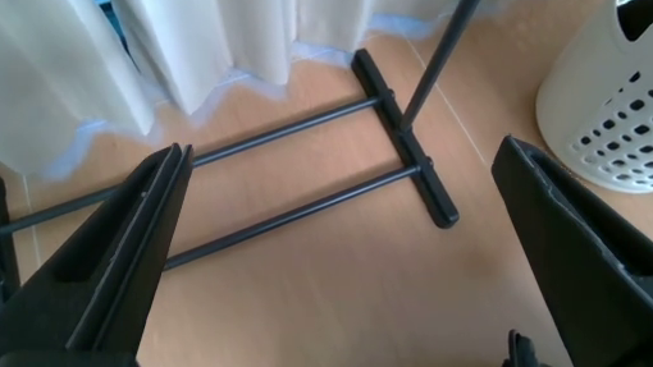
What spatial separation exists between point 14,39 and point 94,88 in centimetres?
12.4

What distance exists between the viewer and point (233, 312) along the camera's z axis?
708 mm

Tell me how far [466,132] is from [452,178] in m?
0.11

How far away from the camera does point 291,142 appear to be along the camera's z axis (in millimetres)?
832

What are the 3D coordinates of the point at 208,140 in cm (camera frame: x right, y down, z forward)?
(-23.5, -8.7, 82.2)

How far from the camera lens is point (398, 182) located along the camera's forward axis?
82.0 centimetres

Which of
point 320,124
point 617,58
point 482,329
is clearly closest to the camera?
point 617,58

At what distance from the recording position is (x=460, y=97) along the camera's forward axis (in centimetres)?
90.3

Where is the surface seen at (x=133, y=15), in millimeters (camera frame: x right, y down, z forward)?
(-261, -228, 550)

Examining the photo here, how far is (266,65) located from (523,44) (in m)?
0.61

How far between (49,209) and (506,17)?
3.482ft

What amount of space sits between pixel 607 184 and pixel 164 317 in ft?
2.76

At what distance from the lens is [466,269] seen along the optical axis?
768 mm

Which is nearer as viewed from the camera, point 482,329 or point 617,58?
point 617,58

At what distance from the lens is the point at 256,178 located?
2.618 feet

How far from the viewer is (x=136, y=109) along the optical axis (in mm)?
712

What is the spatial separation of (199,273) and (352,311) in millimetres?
274

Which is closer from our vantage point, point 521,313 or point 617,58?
point 617,58

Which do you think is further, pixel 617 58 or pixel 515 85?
pixel 515 85

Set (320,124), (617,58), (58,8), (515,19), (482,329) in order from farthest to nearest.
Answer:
1. (515,19)
2. (320,124)
3. (482,329)
4. (617,58)
5. (58,8)

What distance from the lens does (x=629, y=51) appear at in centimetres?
59.9

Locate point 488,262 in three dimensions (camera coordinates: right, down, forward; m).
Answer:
(0.293, 0.143, 0.775)

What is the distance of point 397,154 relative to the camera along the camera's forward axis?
33.06 inches
